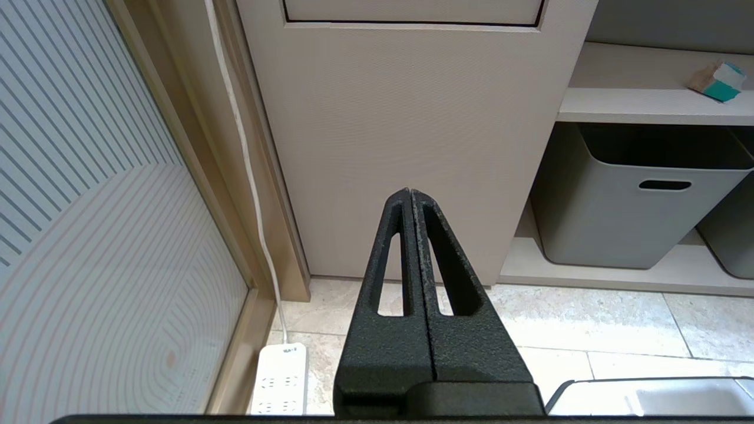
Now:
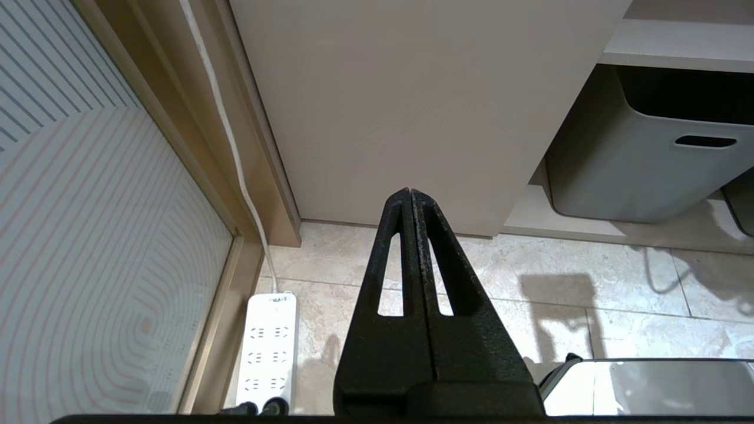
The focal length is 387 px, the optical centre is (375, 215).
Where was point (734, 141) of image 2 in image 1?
[689, 184]
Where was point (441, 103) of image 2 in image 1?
[431, 160]
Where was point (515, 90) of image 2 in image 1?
[491, 145]
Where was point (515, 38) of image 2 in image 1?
[485, 103]
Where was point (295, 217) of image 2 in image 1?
[305, 273]
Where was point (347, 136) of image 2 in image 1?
[352, 192]
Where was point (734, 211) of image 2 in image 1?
[715, 254]
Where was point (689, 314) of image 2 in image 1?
[690, 355]
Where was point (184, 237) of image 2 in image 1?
[207, 281]
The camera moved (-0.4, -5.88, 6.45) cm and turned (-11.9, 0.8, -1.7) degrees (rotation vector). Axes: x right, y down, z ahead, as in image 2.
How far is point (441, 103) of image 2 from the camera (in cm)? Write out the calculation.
Same point in image 1: (431, 160)
Lens distortion: small
Corrected for the turn = (431, 160) rotated by (11.9, -0.8, 1.7) degrees = (431, 76)
Disparity in y = 76 - 103 = -27 px
Pixels from centre = 76 - 215 = -139 px
Depth = (focal length * move down - pixels from centre * move ahead) / disparity = (387 * (-5.88) - (-139) * 6.45) / (-27) = (-2275.56 - (-896.55)) / (-27) = -1379.01 / (-27) = 51.1 cm
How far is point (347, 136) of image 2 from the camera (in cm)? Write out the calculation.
Same point in image 1: (352, 192)
Lens distortion: small
Corrected for the turn = (352, 192) rotated by (11.9, -0.8, 1.7) degrees = (348, 108)
Disparity in y = 108 - 136 = -28 px
Pixels from centre = 108 - 215 = -107 px
Depth = (focal length * move down - pixels from centre * move ahead) / disparity = (387 * (-5.88) - (-107) * 6.45) / (-28) = (-2275.56 - (-690.15)) / (-28) = -1585.41 / (-28) = 56.6 cm
